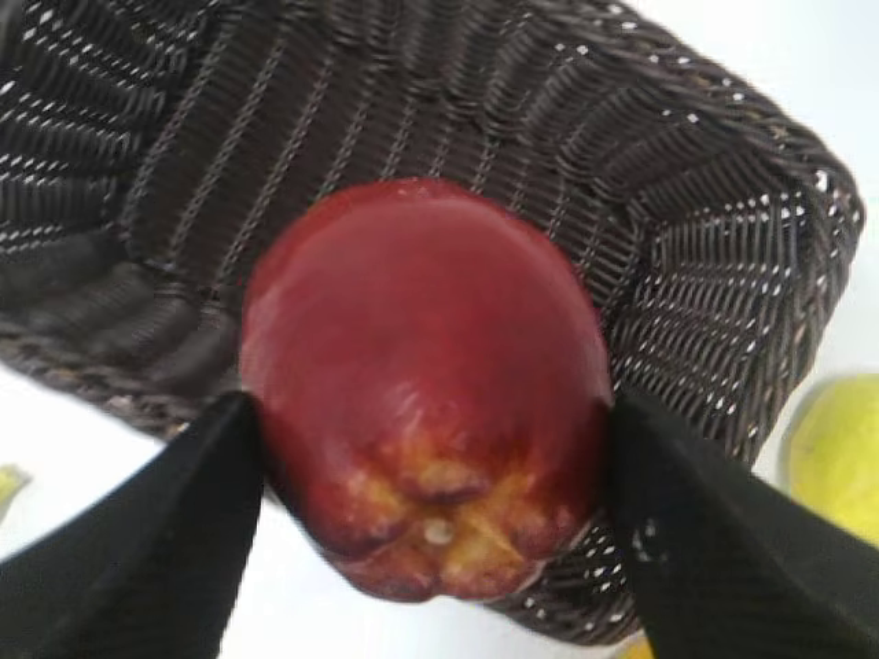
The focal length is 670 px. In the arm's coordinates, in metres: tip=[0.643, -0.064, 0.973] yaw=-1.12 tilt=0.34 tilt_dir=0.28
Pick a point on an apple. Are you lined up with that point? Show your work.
Apple: pixel (426, 371)
Spot straight below the gripper: (436, 446)
Gap right in the image ≈ -0.003 m
Gap up in the image ≈ 0.018 m
Image right, in the arm's axes = (cos(yaw), sin(yaw)) = (cos(-1.12), sin(-1.12)) = (0.436, -0.900)
Image up, in the arm's axes = (-sin(yaw), cos(yaw)) = (0.900, 0.436)
Move = gap right * image right + gap up * image up = -0.003 * (0.436, -0.900) + 0.018 * (0.900, 0.436) = (0.015, 0.011) m
Target = tip + move = (0.643, -0.064) + (0.015, 0.011) = (0.658, -0.053) m
Distance to move = sqrt(0.015^2 + 0.011^2) = 0.019 m
Lined up (within 0.02 m)? 0.019 < 0.02, so yes
